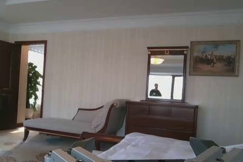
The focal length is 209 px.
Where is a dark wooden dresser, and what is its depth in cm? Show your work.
Position in the image: (161, 119)
Endpoints: (126, 116), (196, 122)
Apparent size = √((196 - 126)² + (122 - 116)²) = 70 px
Real size ≈ 112.3 cm
Distance = focal length × real size / apparent size = 209 × 112.3 / 70 = 335.3 cm
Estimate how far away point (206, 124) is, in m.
3.53
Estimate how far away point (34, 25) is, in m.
4.63
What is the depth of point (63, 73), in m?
4.38
